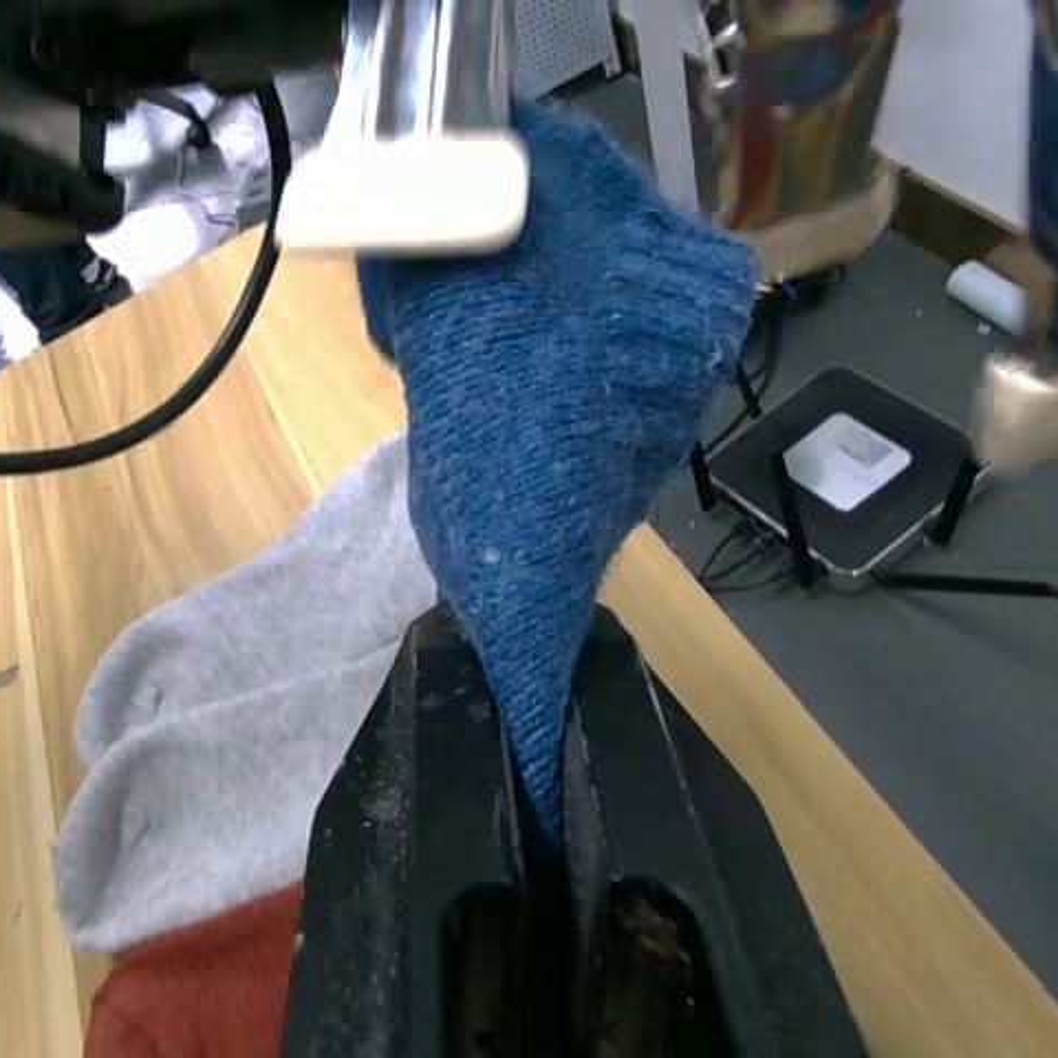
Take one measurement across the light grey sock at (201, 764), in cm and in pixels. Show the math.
Real size: about 19.4 cm
Opposite edges: (110, 951), (341, 478)
Apparent size = sqrt((341 - 110)^2 + (951 - 478)^2) = 526 px
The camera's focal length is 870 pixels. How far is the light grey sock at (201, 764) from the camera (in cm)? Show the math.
Distance from the camera = focal length * real size / apparent size = 870 * 19.4 / 526 = 32.1 cm
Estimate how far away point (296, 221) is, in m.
0.085
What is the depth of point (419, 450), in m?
0.086
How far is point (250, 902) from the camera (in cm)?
27.1
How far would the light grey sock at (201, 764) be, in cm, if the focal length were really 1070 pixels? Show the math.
Distance from the camera = focal length * real size / apparent size = 1070 * 19.4 / 526 = 39.5 cm
